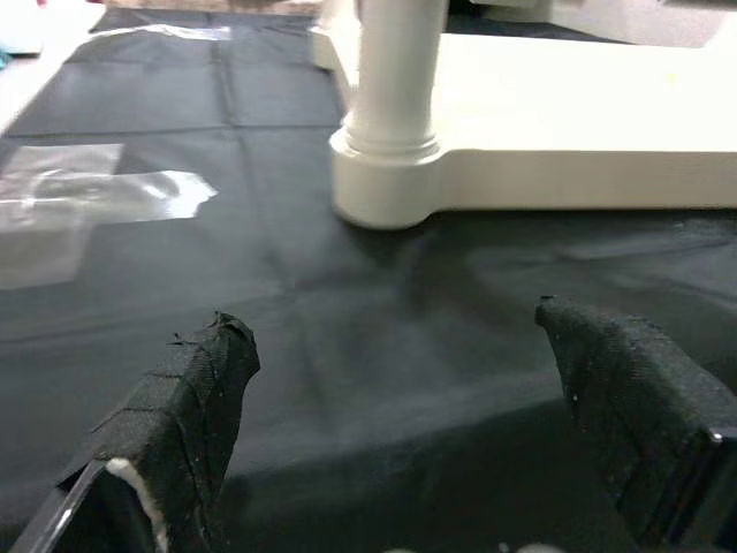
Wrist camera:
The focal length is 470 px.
Which one's nearer, the point at <147, 343> or the point at <529, 271>?
(1) the point at <529, 271> (2) the point at <147, 343>
2
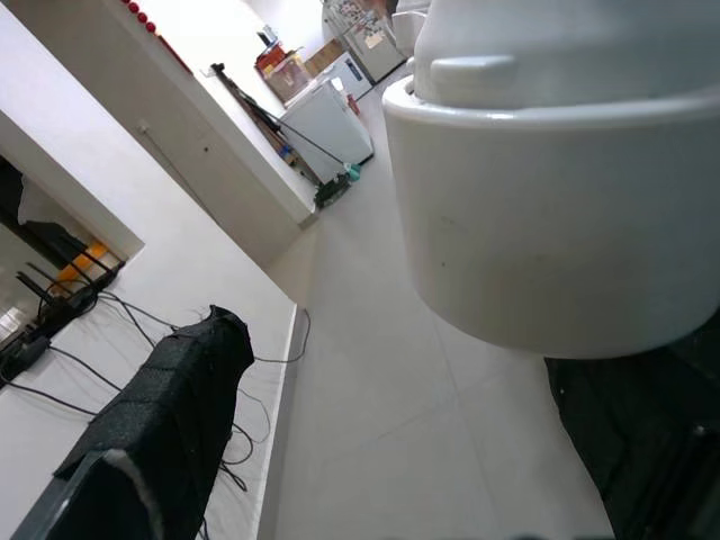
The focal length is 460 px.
Which one's nearer, the point at <235, 344> or the point at <8, 386>?
(1) the point at <8, 386> (2) the point at <235, 344>
2
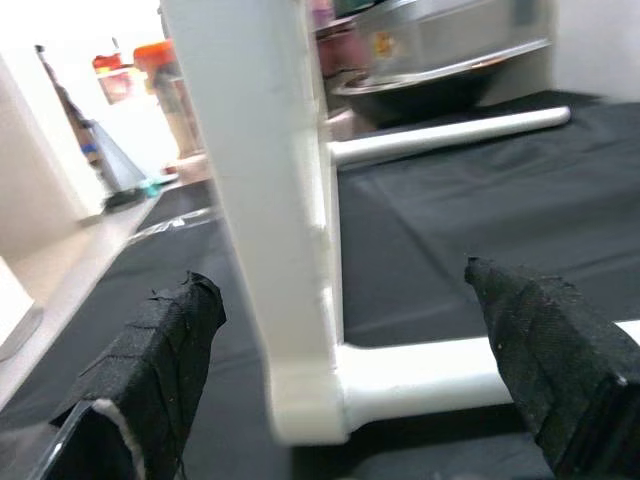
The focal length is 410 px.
Which one's nearer, the point at <506, 316> or the point at <517, 181>?
(1) the point at <506, 316> (2) the point at <517, 181>
1
